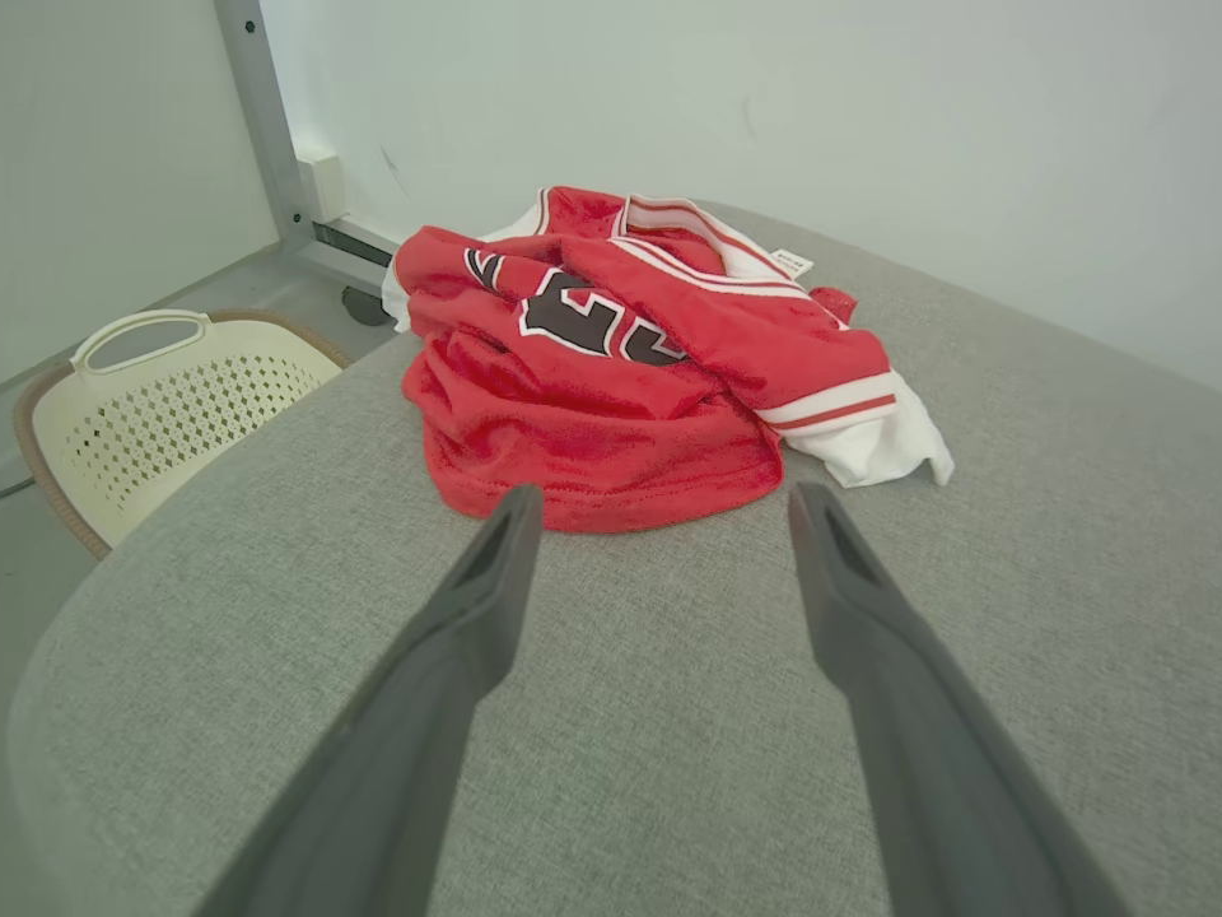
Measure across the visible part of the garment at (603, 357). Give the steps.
Actual span ≈ 19.0 cm
Edge pixels: (403, 388), (845, 320)
Span in the image = √((845 − 403)² + (388 − 320)²) = 447 px
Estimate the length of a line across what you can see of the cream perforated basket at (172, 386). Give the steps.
Actual span ≈ 24.1 cm
Edge pixels: (42, 488), (268, 312)
Span in the image = √((268 − 42)² + (488 − 312)²) = 286 px
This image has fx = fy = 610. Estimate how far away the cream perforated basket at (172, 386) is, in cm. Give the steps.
Depth = focal length × actual span ÷ span in the image = 610 × 24.1 ÷ 286 = 51.4 cm
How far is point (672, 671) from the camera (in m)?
0.201
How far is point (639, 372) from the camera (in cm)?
24.4
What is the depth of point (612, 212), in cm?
37.6
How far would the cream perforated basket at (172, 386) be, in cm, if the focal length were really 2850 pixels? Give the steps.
Depth = focal length × actual span ÷ span in the image = 2850 × 24.1 ÷ 286 = 240.2 cm
